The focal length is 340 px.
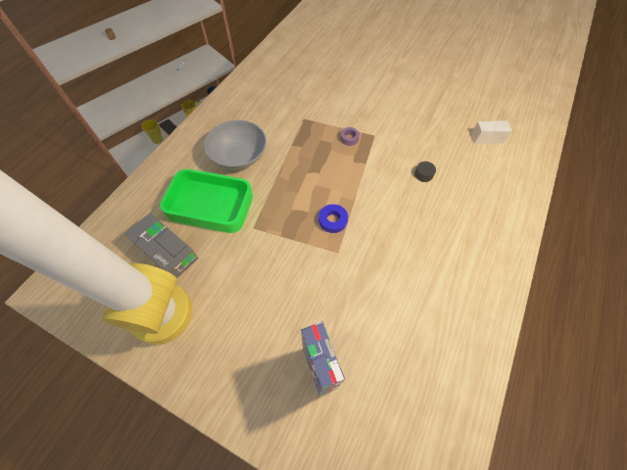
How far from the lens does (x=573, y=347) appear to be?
1415 millimetres

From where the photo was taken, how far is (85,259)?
449 millimetres

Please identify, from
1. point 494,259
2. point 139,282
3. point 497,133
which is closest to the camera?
point 139,282

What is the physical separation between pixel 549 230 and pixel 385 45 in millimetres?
1220

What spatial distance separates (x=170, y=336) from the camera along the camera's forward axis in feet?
2.198

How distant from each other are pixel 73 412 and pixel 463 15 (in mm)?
2071

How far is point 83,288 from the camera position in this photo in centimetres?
47.7

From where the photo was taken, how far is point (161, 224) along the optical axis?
2.503ft

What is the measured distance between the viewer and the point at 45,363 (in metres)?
1.365

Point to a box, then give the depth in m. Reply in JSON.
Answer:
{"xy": [321, 358], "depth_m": 0.506}

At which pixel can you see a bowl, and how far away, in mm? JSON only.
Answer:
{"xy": [235, 144], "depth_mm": 938}

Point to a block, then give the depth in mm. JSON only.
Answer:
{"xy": [491, 132], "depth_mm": 918}

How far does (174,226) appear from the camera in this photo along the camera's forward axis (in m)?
0.819

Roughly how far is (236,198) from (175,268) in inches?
9.09

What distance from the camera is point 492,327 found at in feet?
2.335

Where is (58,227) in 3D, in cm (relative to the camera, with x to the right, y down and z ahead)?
(-30.3, -0.9, 40.6)

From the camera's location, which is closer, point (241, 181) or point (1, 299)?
point (241, 181)

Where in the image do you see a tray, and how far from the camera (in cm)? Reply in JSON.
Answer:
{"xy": [208, 201], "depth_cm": 85.1}

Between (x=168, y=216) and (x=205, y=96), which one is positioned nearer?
(x=168, y=216)

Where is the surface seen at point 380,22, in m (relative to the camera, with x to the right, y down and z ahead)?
(0.241, -0.766, 1.228)

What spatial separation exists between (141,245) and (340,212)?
17.71 inches
